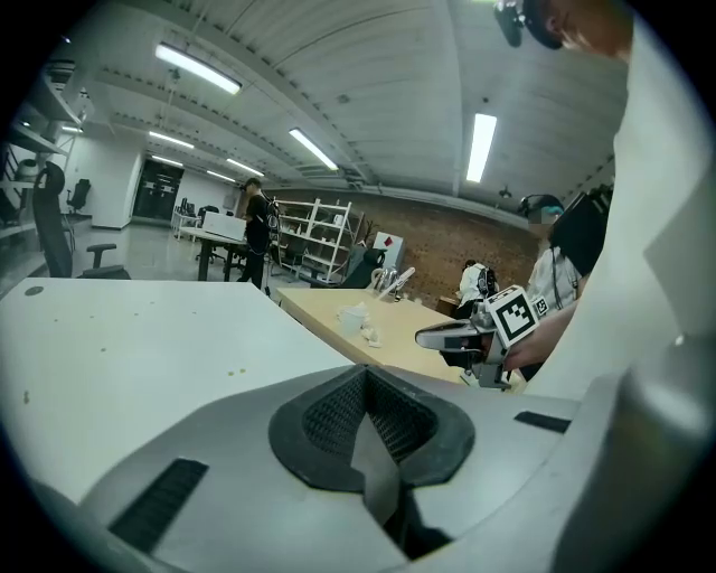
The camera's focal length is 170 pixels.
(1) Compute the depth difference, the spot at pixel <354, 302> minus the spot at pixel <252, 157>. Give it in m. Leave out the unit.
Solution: -2.90
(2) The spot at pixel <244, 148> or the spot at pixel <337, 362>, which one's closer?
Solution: spot at pixel <337, 362>
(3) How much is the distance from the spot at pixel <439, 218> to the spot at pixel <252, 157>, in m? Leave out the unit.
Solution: 5.31
